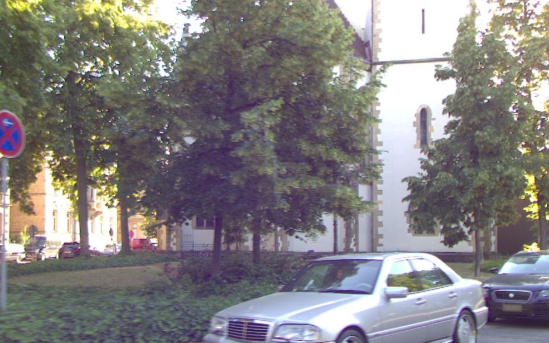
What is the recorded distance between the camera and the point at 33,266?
21.6m

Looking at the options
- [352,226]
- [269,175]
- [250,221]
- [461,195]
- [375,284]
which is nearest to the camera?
[375,284]

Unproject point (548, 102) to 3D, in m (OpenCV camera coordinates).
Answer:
(11.80, -2.77, 25.63)

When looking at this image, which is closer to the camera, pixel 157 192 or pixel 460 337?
pixel 460 337

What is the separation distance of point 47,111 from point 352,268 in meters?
22.4

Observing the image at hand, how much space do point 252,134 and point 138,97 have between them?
3828 millimetres

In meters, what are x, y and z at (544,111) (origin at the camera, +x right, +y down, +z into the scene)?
(11.74, -2.46, 25.89)

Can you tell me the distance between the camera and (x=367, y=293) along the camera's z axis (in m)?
6.33

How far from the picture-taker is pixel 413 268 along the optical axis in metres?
7.22

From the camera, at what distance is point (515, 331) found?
9387 mm

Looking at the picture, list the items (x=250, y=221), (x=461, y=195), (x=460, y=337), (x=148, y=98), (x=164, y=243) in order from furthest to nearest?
(x=164, y=243) → (x=461, y=195) → (x=250, y=221) → (x=148, y=98) → (x=460, y=337)

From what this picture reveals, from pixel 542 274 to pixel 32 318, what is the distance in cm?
913

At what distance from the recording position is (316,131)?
1140 cm

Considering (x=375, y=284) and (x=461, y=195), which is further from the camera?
(x=461, y=195)

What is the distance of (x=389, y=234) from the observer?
1373 inches

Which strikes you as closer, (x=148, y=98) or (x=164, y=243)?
(x=148, y=98)

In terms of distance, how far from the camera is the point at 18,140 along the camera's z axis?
7232mm

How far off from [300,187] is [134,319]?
4.45 meters

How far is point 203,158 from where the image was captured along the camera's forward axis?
36.7 ft

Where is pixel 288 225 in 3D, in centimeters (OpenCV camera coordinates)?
(27, 104, 1104)

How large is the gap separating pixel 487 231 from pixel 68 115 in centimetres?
2819

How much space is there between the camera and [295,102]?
1162 centimetres

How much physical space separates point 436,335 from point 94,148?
25394 mm
